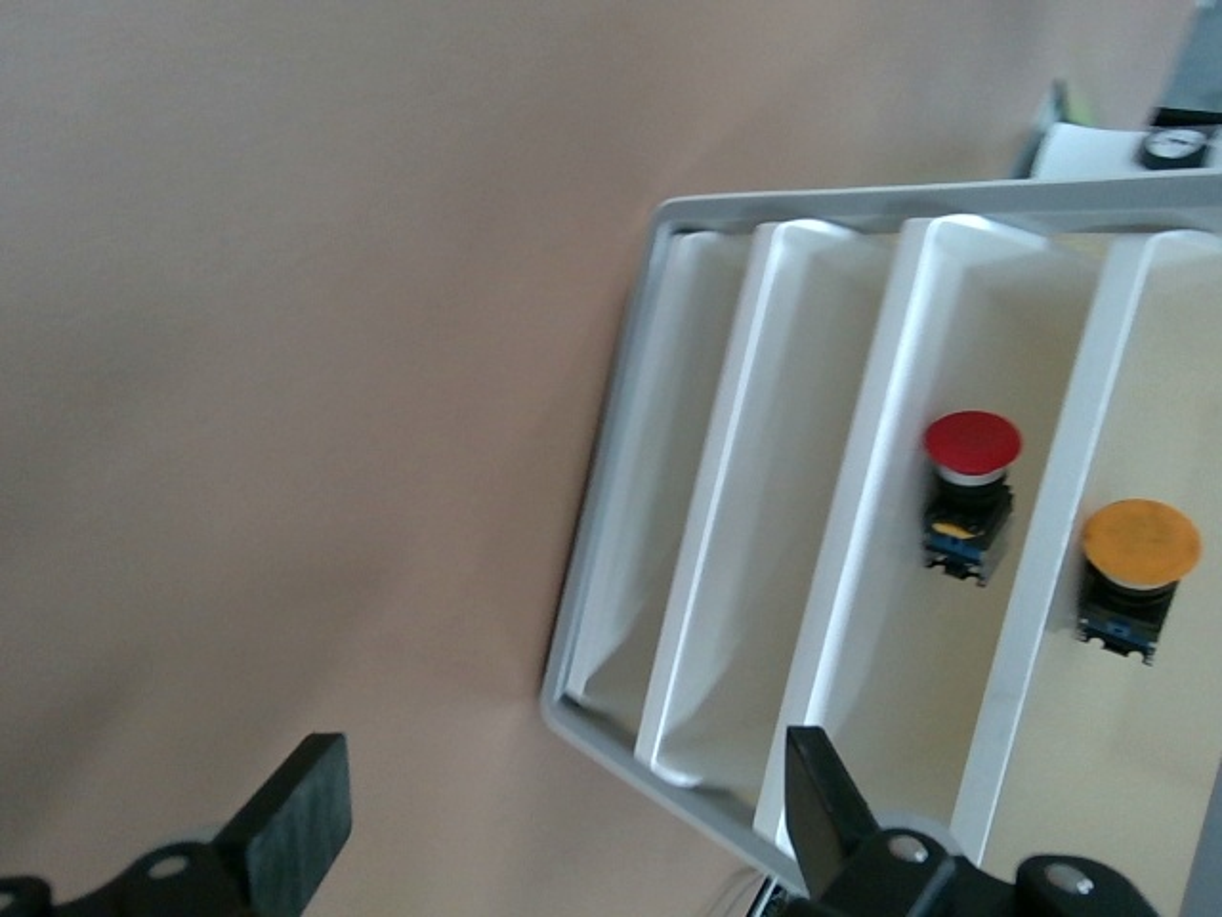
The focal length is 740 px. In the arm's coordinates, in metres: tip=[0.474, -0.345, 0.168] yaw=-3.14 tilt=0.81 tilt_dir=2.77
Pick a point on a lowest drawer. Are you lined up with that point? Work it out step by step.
Lowest drawer: at (659, 518)
Spot straight below the gripper: (269, 520)
Gap right in the picture ≈ 0.189 m
Gap up in the picture ≈ -0.051 m
Picture right, in the arm's axes = (cos(yaw), sin(yaw)) = (cos(-3.14), sin(-3.14)) = (-1.000, -0.002)
Picture up, in the arm's axes = (-sin(yaw), cos(yaw)) = (0.002, -1.000)
Move = gap right × picture right + gap up × picture up = 0.189 × (-1.000, -0.002) + (-0.051) × (0.002, -1.000) = (-0.189, 0.051) m
New position = tip + move = (0.474, -0.345) + (-0.189, 0.051) = (0.285, -0.294) m
Distance to move = √((-0.189)² + 0.051²) = 0.196 m
Lined up (within 0.02 m)? 0.196 ≥ 0.02, so no
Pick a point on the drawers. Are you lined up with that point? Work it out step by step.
Drawers: at (736, 650)
Spot straight below the gripper: (269, 520)
Gap right in the picture ≈ 0.163 m
Gap up in the picture ≈ -0.088 m
Picture right, in the arm's axes = (cos(yaw), sin(yaw)) = (cos(-3.14), sin(-3.14)) = (-1.000, -0.002)
Picture up, in the arm's axes = (-sin(yaw), cos(yaw)) = (0.002, -1.000)
Move = gap right × picture right + gap up × picture up = 0.163 × (-1.000, -0.002) + (-0.088) × (0.002, -1.000) = (-0.163, 0.088) m
New position = tip + move = (0.474, -0.345) + (-0.163, 0.088) = (0.311, -0.257) m
Distance to move = √((-0.163)² + 0.088²) = 0.185 m
Lined up (within 0.02 m)? 0.185 ≥ 0.02, so no
